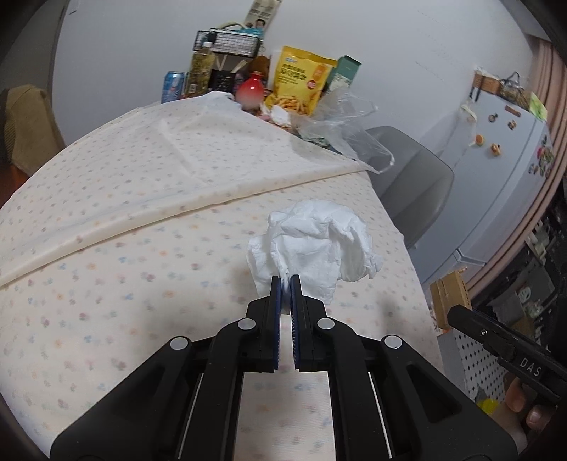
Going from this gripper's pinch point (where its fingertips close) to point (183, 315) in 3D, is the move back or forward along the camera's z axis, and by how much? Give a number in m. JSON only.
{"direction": "forward", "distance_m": 0.028}

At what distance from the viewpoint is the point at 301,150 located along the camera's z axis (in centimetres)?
51.5

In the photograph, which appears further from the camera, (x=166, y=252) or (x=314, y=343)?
(x=166, y=252)

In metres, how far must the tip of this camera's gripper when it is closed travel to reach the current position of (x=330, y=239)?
0.041

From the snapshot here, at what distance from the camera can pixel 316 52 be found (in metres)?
0.735

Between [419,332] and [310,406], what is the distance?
7.05 inches

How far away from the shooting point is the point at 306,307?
9.2 centimetres

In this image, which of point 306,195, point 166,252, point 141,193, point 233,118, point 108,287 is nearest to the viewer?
point 108,287

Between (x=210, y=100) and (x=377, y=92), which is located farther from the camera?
(x=377, y=92)

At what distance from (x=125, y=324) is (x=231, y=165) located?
298 millimetres

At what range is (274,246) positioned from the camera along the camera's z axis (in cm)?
11.6

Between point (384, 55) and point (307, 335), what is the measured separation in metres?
1.170

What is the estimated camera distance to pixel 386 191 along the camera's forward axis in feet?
2.533

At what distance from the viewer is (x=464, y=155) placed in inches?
32.65

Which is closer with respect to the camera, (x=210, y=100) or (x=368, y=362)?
(x=368, y=362)

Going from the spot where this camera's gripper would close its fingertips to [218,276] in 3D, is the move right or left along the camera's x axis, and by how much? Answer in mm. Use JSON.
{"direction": "left", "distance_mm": 62}

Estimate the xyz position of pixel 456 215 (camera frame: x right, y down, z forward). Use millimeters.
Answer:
(912, -63, 880)

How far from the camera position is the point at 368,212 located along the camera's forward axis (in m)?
0.403

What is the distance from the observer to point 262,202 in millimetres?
309

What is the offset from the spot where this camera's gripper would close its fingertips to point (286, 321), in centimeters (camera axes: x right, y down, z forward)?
(0.3, 5.1, 5.3)

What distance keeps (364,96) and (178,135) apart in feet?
2.918

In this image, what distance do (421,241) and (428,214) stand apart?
65.1cm

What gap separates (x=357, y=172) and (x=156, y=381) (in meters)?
0.606

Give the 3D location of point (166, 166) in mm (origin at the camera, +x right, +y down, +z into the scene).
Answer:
(-182, -93, 294)

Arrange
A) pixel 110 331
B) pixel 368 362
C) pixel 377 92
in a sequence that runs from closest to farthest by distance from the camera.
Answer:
pixel 368 362
pixel 110 331
pixel 377 92

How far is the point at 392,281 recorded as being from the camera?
27.5 cm

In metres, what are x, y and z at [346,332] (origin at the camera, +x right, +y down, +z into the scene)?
(0.024, 0.040, 0.073)
